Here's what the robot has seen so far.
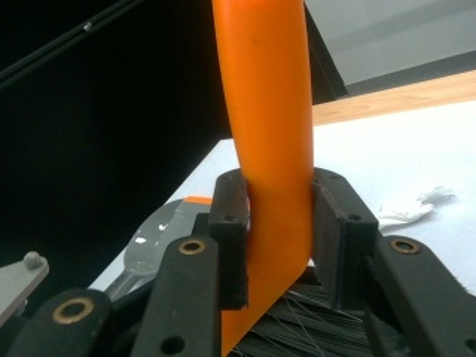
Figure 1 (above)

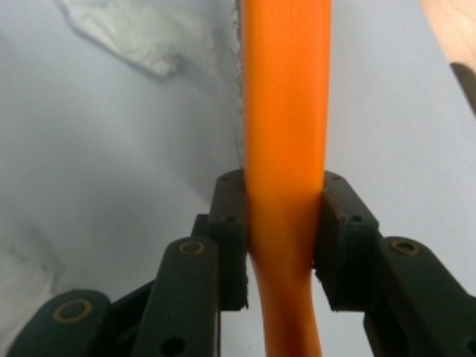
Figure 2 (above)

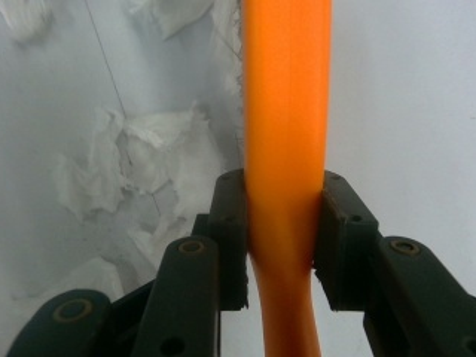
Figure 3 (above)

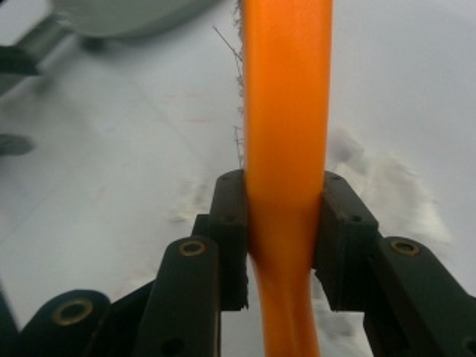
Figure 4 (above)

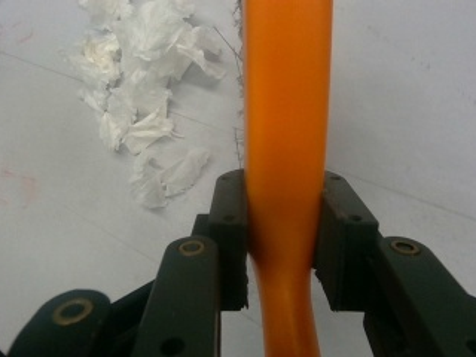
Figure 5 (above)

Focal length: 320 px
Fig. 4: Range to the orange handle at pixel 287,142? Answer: 8.4 cm
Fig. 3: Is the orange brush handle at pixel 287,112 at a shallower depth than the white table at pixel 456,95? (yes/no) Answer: yes
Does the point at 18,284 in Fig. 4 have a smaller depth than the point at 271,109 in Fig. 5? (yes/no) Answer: no
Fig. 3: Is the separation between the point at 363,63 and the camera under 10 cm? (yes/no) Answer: no
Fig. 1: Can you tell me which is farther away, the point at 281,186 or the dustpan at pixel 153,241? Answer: the dustpan at pixel 153,241
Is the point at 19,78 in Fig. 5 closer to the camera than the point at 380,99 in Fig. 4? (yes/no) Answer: no
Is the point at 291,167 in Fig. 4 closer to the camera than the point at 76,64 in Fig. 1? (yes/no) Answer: yes
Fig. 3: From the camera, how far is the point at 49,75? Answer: 15.4 cm
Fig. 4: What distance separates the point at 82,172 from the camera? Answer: 27.9 cm
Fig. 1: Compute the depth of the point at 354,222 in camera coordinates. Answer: 7.3 cm
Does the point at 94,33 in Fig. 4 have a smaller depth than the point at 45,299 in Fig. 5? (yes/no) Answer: no
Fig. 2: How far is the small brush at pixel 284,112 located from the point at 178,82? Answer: 9.0 cm
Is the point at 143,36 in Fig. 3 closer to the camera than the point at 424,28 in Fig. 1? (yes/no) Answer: yes
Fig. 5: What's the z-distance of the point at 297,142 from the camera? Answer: 8.4 cm
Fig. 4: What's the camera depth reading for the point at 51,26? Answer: 28.0 cm
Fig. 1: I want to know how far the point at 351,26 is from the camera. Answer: 152.7 cm
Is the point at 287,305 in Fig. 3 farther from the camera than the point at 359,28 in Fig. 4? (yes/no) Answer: no
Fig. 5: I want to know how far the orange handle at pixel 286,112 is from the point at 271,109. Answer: 0.4 cm
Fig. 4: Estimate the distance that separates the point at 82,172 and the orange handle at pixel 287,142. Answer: 24.4 cm
